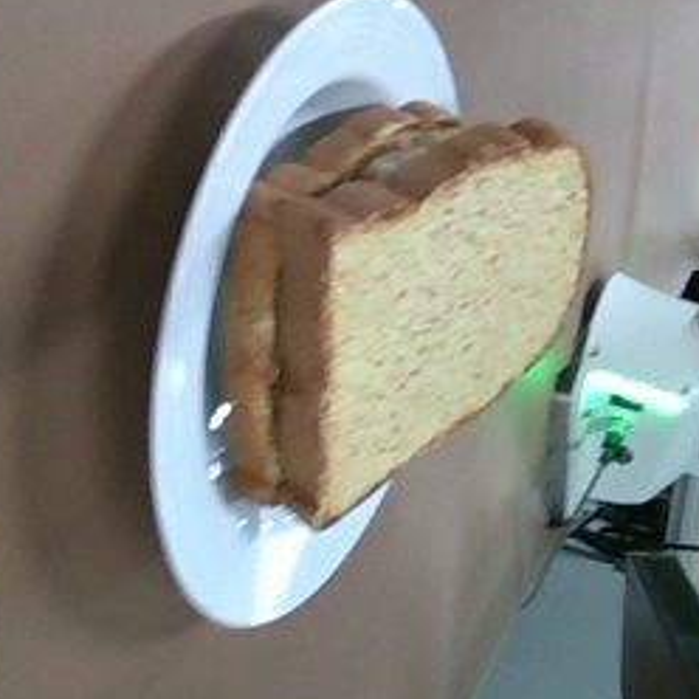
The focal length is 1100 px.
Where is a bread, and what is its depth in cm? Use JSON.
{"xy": [424, 238], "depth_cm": 33.7}
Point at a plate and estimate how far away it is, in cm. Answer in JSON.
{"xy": [246, 562], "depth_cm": 35.5}
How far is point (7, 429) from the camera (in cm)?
28.3
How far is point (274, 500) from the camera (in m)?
0.36
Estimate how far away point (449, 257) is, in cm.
35.2
